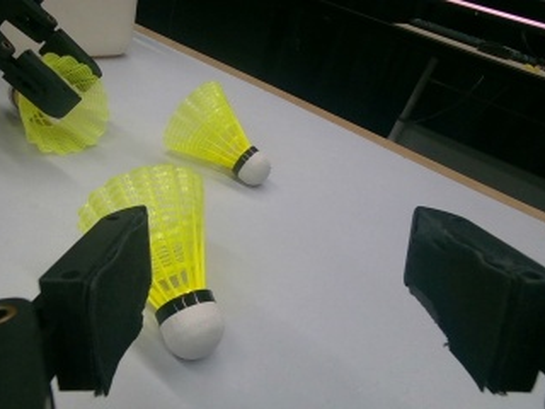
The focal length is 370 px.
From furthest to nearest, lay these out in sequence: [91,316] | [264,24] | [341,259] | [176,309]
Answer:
[264,24]
[341,259]
[176,309]
[91,316]

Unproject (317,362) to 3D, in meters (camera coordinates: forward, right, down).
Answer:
(0.178, 0.021, 0.075)

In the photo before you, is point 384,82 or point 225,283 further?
point 384,82

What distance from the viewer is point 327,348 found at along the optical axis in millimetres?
187

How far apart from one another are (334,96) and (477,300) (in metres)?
1.68

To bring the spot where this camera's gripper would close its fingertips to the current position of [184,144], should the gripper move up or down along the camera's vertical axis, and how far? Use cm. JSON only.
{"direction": "up", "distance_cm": 5.3}

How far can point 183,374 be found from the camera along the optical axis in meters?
0.15

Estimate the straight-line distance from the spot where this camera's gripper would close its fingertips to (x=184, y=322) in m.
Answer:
0.06

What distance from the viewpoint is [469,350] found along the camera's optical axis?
76 mm

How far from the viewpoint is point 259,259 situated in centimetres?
22.7

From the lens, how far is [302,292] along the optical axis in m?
0.21

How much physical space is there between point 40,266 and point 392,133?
1.66 m

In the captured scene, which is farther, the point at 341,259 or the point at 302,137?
the point at 302,137

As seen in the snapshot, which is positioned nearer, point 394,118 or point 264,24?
point 264,24

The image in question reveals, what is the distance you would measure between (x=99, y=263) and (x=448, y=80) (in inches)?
66.87

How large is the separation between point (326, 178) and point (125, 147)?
176mm

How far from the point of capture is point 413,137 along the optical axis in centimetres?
166.9

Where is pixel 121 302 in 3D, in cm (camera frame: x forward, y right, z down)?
(7.3, -3.0, 2.0)

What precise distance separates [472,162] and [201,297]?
1724 millimetres

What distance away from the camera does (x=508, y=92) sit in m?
1.45

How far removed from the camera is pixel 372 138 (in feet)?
1.75

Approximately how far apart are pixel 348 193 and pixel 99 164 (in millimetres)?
205

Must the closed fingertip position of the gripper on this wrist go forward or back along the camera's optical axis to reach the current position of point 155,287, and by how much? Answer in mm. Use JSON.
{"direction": "forward", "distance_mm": 43}

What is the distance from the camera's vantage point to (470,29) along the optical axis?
1.42 m

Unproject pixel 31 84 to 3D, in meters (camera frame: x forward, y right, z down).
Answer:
(0.214, -0.147, -0.073)

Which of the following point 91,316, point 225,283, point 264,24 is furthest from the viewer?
point 264,24

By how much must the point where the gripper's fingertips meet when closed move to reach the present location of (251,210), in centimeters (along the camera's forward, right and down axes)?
(15.4, -1.6, -0.2)
